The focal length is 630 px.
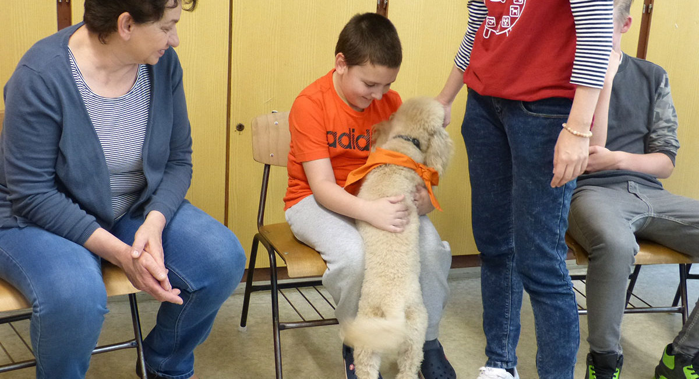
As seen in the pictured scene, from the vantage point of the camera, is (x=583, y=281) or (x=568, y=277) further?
(x=583, y=281)

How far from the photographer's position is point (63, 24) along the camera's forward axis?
2.22m

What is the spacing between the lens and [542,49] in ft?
5.02

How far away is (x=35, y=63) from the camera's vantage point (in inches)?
60.9

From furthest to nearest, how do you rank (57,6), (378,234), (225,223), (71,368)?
1. (225,223)
2. (57,6)
3. (378,234)
4. (71,368)

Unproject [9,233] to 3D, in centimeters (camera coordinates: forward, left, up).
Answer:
(156, 84, -11)

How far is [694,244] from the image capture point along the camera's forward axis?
6.79 ft

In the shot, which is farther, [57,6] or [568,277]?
[57,6]

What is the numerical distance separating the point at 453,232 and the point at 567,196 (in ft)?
4.47

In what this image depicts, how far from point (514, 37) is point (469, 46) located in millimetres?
306

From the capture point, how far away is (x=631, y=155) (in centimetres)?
226

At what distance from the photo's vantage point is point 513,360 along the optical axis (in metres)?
2.01

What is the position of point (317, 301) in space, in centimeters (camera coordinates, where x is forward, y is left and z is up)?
(272, 14, -48)

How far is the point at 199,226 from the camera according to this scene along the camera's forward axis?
178 cm

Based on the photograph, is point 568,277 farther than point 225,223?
No

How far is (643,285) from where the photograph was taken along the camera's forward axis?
3121mm

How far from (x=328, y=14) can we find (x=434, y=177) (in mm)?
984

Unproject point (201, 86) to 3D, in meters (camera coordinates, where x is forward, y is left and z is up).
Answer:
(2.46, 0.58, 0.40)

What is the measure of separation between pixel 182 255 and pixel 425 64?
1436mm

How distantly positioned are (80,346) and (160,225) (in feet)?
1.17

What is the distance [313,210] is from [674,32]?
201cm

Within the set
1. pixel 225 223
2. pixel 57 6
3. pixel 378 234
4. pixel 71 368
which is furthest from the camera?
pixel 225 223

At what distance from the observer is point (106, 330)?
2.36m
